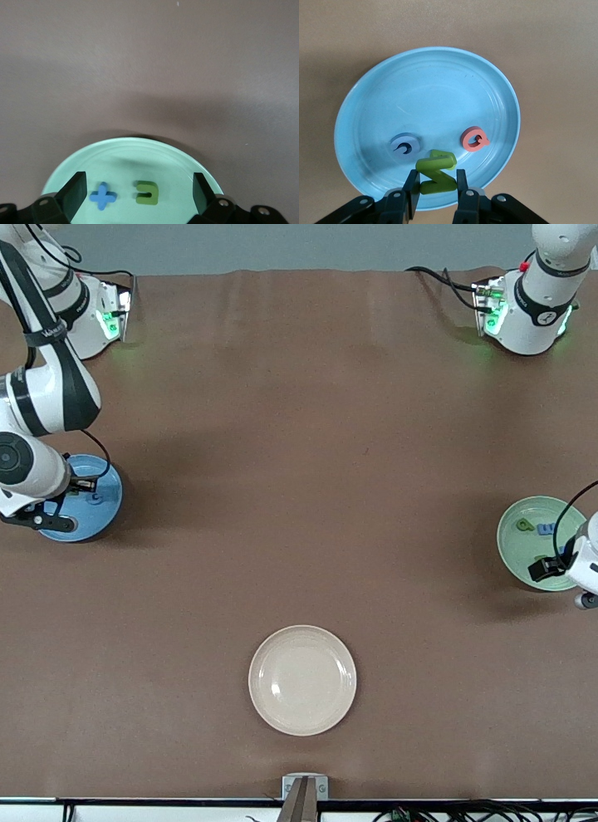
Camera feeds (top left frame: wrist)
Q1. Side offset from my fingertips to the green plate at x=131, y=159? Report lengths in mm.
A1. Left 11 mm

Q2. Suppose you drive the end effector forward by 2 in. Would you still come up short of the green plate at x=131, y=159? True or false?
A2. False

